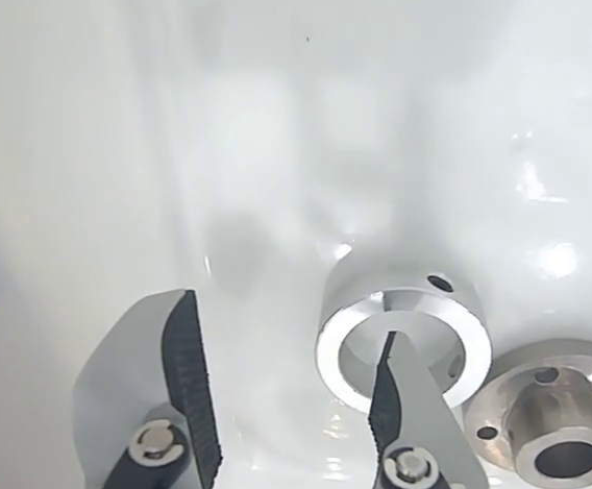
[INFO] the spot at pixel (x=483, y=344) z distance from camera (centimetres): 14
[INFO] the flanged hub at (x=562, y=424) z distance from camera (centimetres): 14
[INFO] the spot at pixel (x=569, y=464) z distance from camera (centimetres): 14
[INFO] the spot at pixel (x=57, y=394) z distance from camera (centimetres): 18
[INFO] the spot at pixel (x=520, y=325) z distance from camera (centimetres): 15
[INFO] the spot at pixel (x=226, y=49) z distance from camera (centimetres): 12
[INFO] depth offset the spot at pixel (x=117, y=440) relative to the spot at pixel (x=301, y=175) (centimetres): -5
